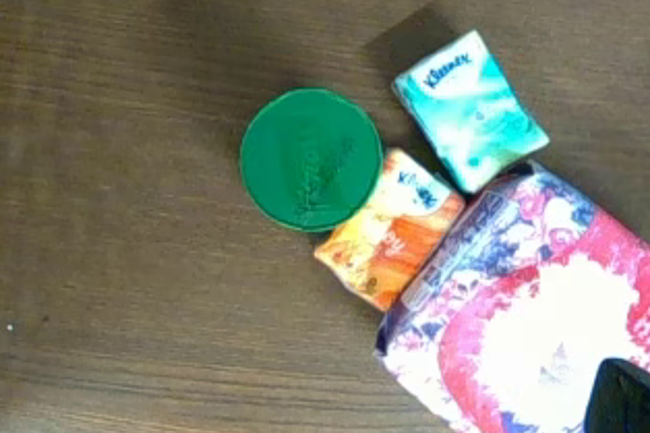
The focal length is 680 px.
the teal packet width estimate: 5.0 cm
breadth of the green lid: 6.3 cm
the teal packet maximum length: 7.1 cm
